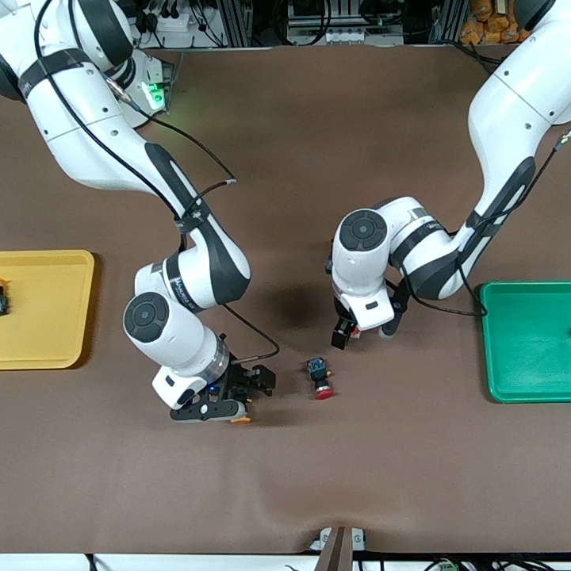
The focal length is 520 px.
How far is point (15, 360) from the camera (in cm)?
106.9
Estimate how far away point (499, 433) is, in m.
1.013
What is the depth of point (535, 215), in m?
1.179
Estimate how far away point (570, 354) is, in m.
1.066
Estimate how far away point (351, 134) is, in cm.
125.5
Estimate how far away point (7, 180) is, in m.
1.240
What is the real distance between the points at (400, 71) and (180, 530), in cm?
115.4
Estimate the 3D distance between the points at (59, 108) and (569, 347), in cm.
99.5
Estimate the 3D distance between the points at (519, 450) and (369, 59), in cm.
99.9
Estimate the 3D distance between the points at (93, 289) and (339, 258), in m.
0.648
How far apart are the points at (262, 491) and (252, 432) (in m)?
0.111
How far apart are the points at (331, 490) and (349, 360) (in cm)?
25.3
